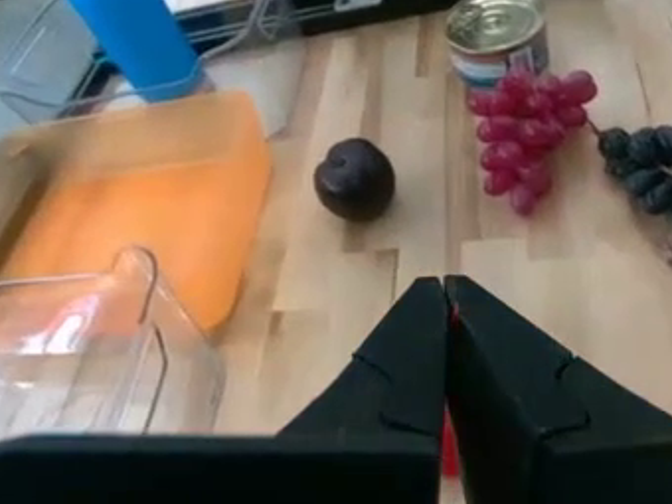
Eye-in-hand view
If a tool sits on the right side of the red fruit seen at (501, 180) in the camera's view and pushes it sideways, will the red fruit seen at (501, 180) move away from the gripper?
No.
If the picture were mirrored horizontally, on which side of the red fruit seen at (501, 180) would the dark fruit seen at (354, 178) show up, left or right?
Right.
